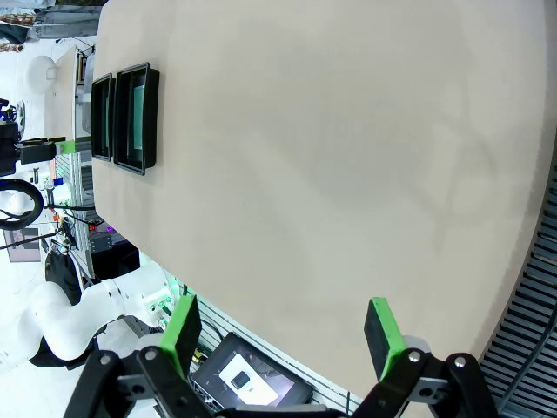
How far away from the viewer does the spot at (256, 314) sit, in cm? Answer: 41.0
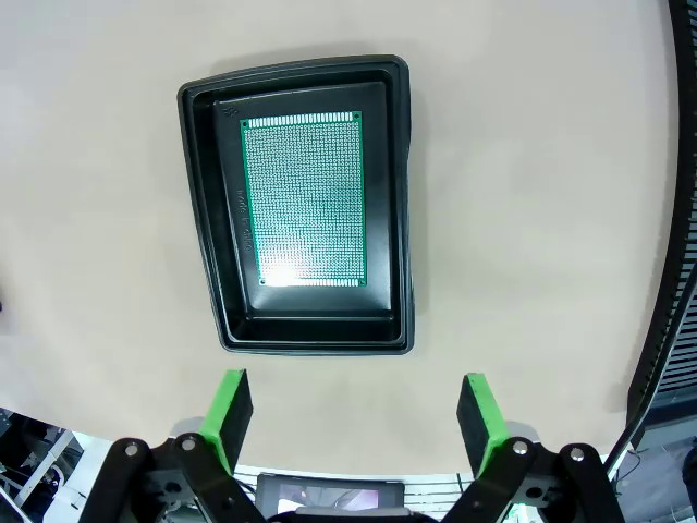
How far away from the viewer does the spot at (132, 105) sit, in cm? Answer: 24.1
